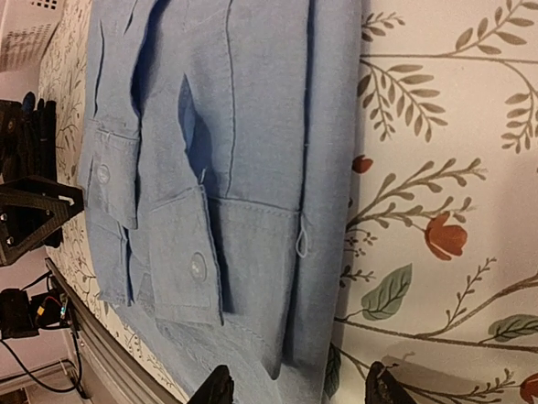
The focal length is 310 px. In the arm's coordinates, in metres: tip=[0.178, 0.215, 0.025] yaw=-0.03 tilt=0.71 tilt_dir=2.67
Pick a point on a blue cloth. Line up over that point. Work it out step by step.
Blue cloth: pixel (216, 160)
Going straight down, the gripper lands at: (317, 362)
Offset right in the picture ≈ -0.043 m
Offset up in the picture ≈ 0.071 m
Picture right, in the arm's axes = (cos(yaw), sin(yaw)) = (cos(-0.03), sin(-0.03)) = (1.000, -0.030)
Picture up, in the arm's axes = (-sin(yaw), cos(yaw)) = (0.030, 1.000)
Move = offset right * picture right + offset up * picture up = -0.043 * (1.000, -0.030) + 0.071 * (0.030, 1.000) = (-0.041, 0.072) m
Goal = tip + move = (0.178, 0.215) + (-0.041, 0.072) = (0.137, 0.287) m
Length of the move = sqrt((-0.041)^2 + 0.072^2) = 0.083 m
Lined up to begin with (within 0.02 m)? 0.083 >= 0.02, so no
